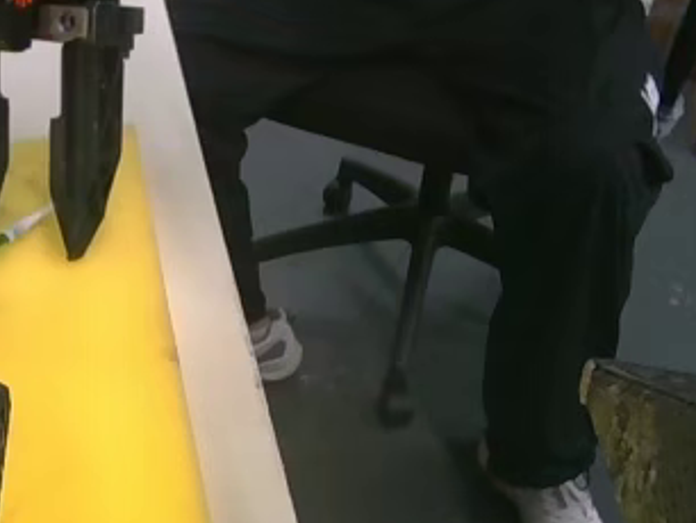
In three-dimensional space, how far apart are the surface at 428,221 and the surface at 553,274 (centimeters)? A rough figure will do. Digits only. 39
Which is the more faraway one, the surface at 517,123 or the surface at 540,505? surface at 540,505
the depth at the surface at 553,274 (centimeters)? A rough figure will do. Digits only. 96
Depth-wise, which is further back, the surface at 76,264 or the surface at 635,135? surface at 635,135
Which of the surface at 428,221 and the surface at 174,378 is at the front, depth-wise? surface at 174,378
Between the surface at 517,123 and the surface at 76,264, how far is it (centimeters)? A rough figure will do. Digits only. 68
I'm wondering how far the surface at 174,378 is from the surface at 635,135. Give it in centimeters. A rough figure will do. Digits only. 76
